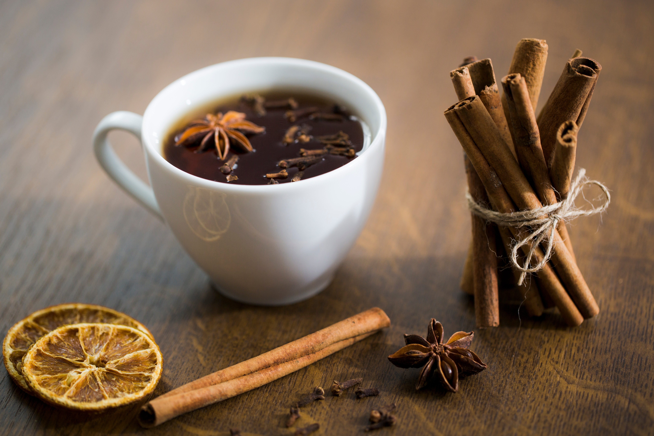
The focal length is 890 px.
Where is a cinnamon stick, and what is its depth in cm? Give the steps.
Position in the image: (230, 387)
Edges: (140, 419), (375, 331)
Span in the image = √((375 - 140)² + (419 - 331)²) = 251 px
True span ≈ 8.1 cm
Distance from the camera = focal length · true span / span in the image = 890 · 8.1 / 251 = 28.7 cm
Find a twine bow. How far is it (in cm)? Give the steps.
Position in the image: (541, 221)
Edges: (486, 220), (608, 193)
Span in the image = √((608 - 486)² + (220 - 193)²) = 125 px
True span ≈ 4.1 cm
Distance from the camera = focal length · true span / span in the image = 890 · 4.1 / 125 = 29.2 cm
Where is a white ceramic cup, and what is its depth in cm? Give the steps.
Position in the image: (256, 216)
Edges: (104, 118), (360, 232)
Span in the image = √((360 - 104)² + (232 - 118)²) = 280 px
True span ≈ 9.7 cm
Distance from the camera = focal length · true span / span in the image = 890 · 9.7 / 280 = 30.8 cm
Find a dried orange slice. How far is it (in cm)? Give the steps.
Position in the image: (93, 367)
Edges: (22, 369), (162, 363)
Span in the image = √((162 - 22)² + (369 - 363)²) = 140 px
True span ≈ 4.5 cm
Distance from the camera = focal length · true span / span in the image = 890 · 4.5 / 140 = 28.6 cm
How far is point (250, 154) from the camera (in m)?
0.315
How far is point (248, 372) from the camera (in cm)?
29.7
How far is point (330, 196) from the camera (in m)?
0.295
